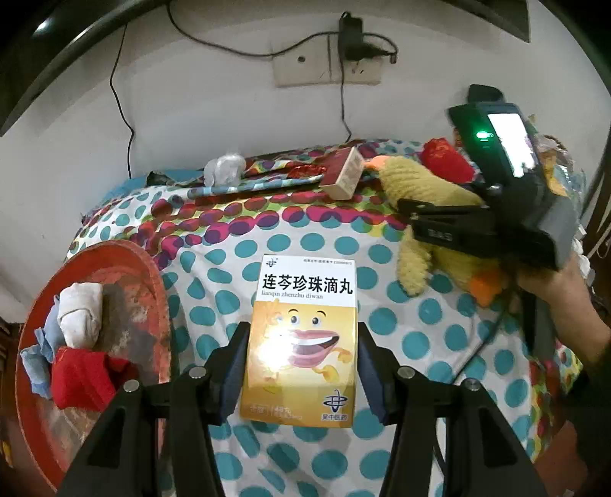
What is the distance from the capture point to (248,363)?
0.317 feet

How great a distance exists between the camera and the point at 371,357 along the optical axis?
0.275 feet

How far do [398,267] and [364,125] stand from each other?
0.29 meters

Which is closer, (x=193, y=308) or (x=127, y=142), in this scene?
(x=193, y=308)

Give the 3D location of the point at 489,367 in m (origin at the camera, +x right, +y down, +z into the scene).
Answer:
(0.161, 0.089, 0.138)

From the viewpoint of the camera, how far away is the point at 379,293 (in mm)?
196

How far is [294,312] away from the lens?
0.357 ft

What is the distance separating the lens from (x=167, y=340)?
14.0 cm

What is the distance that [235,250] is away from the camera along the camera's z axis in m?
0.24

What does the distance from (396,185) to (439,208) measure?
2.83 inches

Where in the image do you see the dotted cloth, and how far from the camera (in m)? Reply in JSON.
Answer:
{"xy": [214, 267], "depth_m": 0.218}

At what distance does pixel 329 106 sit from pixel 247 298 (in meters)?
0.33

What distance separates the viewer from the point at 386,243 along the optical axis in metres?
0.23

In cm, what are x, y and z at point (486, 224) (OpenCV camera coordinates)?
(12.7, -2.7, 12.3)

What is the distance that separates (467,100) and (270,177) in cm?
43.3

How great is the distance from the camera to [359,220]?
0.25m

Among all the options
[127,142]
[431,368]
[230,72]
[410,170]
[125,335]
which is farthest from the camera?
[127,142]

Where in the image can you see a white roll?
(80, 314)

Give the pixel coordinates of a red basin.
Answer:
(152, 290)

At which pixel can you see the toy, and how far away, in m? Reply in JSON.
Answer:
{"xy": [428, 183], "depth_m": 0.203}

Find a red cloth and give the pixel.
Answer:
[81, 379]
